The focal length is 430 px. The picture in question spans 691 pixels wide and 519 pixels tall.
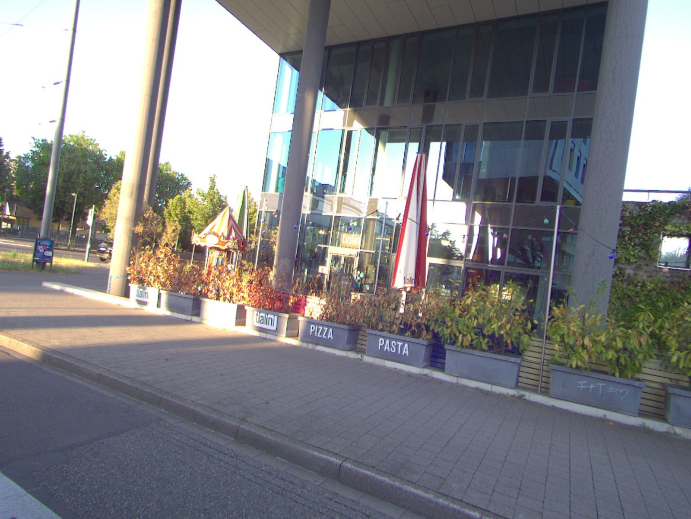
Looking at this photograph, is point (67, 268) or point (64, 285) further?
point (67, 268)

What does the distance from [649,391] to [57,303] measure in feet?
34.6

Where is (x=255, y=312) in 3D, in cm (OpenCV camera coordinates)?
(-171, 98, 801)

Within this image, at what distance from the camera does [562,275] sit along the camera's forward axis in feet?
44.4

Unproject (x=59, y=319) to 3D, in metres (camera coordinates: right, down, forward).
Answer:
(-5.01, 1.00, 7.21)

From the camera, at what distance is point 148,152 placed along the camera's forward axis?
37.9 feet

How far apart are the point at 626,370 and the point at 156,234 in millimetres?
11069

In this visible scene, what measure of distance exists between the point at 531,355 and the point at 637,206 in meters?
14.2

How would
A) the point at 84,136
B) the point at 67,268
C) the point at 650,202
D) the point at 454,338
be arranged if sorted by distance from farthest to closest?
the point at 84,136 → the point at 67,268 → the point at 650,202 → the point at 454,338

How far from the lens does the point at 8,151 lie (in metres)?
49.9

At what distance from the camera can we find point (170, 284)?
30.1 feet

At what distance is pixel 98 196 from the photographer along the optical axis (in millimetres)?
62617

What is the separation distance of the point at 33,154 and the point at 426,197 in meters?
73.0

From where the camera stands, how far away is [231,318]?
8264 mm

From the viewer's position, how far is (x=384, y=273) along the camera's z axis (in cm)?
2119

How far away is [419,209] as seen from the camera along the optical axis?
35.1ft

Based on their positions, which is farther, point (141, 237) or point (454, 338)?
point (141, 237)

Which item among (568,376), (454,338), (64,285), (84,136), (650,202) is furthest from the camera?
(84,136)

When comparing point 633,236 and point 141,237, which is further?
point 633,236

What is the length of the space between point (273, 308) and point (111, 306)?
418 centimetres

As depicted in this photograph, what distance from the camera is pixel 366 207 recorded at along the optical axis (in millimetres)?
16860

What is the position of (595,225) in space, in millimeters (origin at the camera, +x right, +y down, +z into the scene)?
(4292, -557, 7551)

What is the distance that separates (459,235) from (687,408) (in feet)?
11.1
